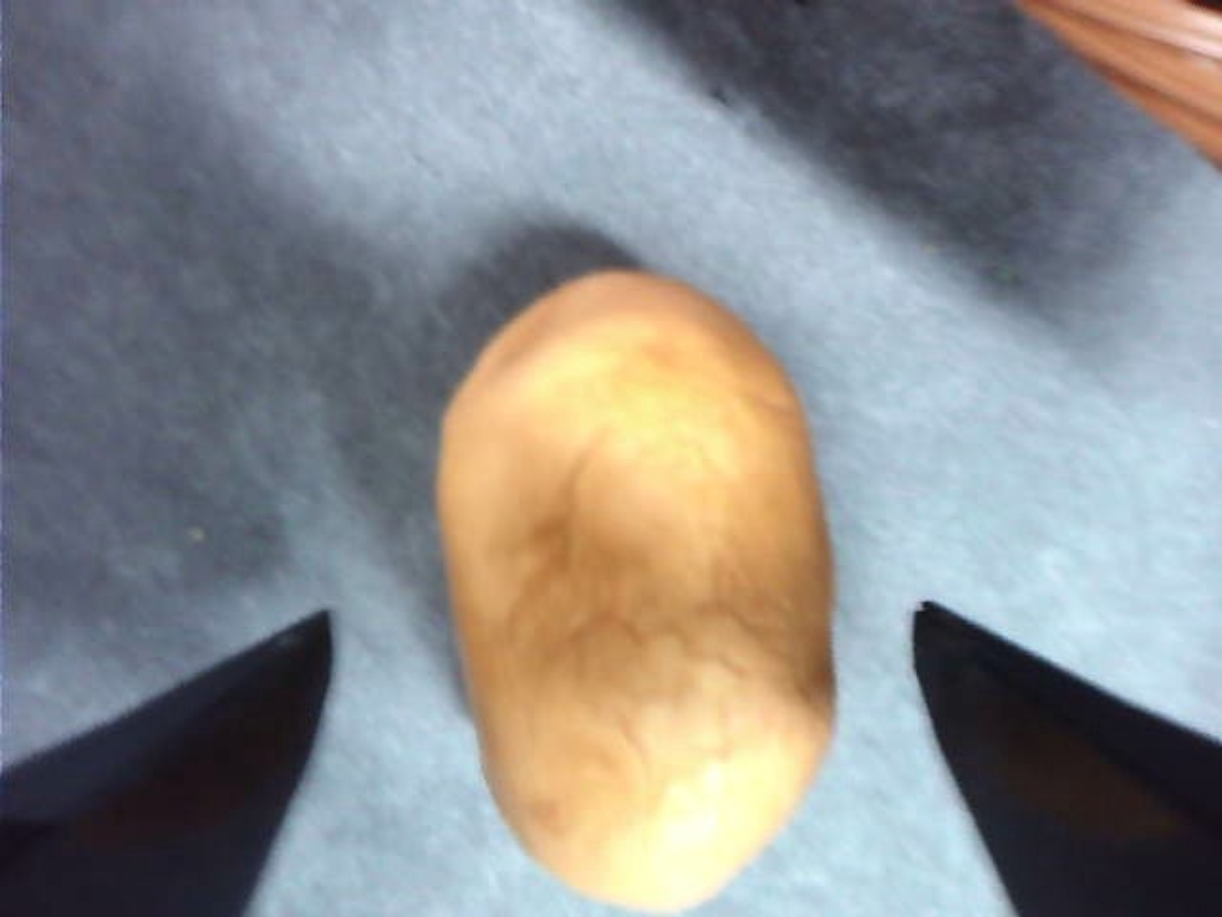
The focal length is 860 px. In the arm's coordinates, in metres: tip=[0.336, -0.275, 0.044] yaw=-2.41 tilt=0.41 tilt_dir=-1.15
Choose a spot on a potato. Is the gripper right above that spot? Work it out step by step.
Potato: at (642, 595)
Where the gripper would land: (624, 635)
Error right in the picture ≈ -0.002 m
Error up in the picture ≈ 0.010 m
Picture right, in the arm's axes = (cos(yaw), sin(yaw)) = (cos(-2.41), sin(-2.41)) = (-0.744, -0.668)
Picture up, in the arm's axes = (-sin(yaw), cos(yaw)) = (0.668, -0.744)
Move = error right × picture right + error up × picture up = -0.002 × (-0.744, -0.668) + 0.010 × (0.668, -0.744) = (0.008, -0.006) m
Goal = tip + move = (0.336, -0.275) + (0.008, -0.006) = (0.344, -0.281) m
Distance to move = √(0.008² + (-0.006)²) = 0.010 m
Lined up (within 0.02 m)? 0.010 < 0.02, so yes
